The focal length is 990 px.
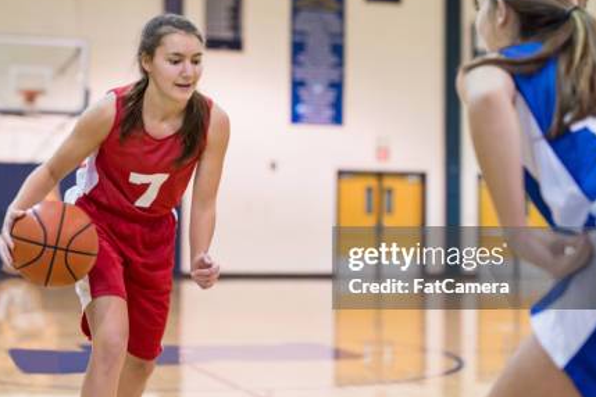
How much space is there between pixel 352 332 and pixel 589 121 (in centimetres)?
727

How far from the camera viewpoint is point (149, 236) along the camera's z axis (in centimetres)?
349

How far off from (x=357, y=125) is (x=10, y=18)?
592 centimetres

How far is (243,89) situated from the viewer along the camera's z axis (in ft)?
52.7

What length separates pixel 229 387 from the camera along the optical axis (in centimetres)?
577

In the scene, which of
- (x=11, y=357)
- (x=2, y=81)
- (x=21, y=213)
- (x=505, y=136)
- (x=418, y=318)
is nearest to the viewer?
(x=505, y=136)

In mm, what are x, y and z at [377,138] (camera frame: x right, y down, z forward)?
(1341, -1026, 16802)

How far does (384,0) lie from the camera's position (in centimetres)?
1683

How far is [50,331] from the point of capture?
27.3 feet

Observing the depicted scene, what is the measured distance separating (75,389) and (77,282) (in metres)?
2.42

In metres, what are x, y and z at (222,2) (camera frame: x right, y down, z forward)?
(-1.22, -3.20, 15.96)

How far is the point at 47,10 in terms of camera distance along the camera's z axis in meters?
15.2

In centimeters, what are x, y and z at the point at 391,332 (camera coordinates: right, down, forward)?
(85, 122, 907)

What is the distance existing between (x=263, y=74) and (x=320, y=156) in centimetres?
167

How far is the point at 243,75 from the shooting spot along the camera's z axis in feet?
52.8

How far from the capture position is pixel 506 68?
1.90 m

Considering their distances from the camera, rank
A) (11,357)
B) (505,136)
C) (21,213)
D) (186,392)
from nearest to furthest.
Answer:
(505,136) < (21,213) < (186,392) < (11,357)

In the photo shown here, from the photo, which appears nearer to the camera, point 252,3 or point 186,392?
point 186,392

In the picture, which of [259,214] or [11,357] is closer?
[11,357]

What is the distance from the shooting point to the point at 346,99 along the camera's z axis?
656 inches

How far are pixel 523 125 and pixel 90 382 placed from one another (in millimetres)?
1879

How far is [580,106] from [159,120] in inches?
74.3

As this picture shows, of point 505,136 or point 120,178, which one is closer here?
point 505,136
